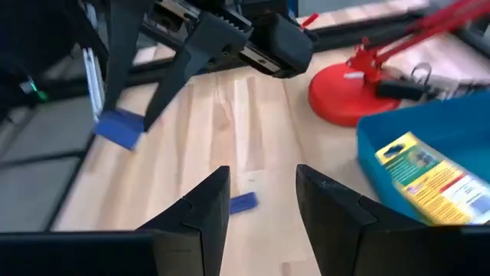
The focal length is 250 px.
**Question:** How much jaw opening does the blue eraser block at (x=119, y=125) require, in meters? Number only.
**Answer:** 0.023

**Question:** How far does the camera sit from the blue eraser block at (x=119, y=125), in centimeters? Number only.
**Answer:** 12.6

